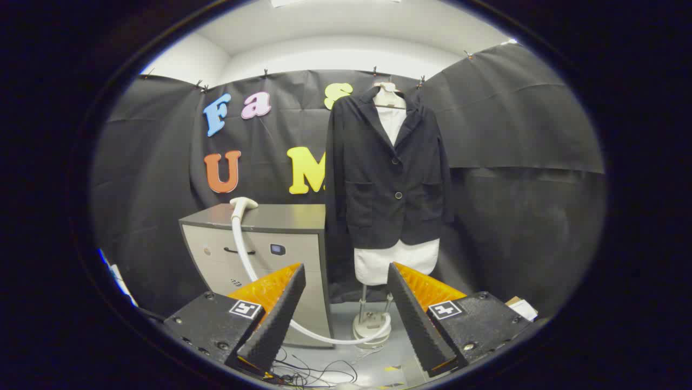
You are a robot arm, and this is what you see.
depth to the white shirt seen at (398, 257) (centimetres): 55.6
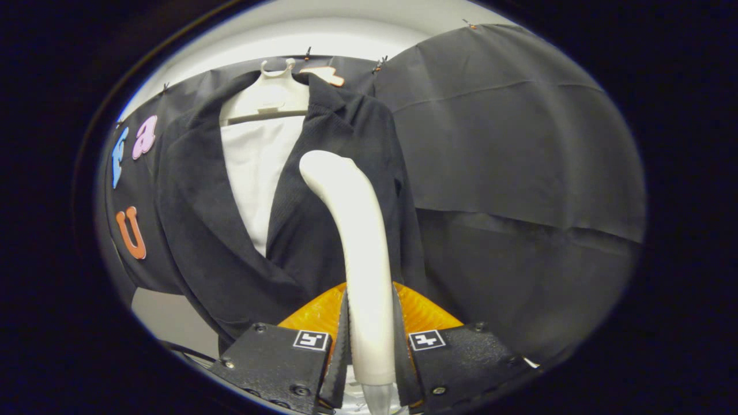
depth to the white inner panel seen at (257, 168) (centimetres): 19.1
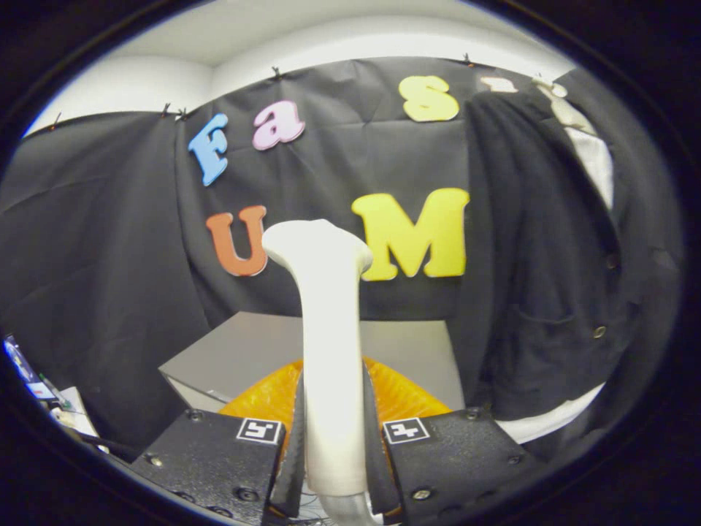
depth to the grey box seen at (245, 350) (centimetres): 40.8
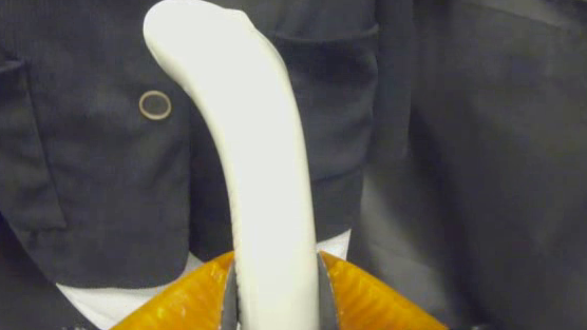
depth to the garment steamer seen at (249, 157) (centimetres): 12.2
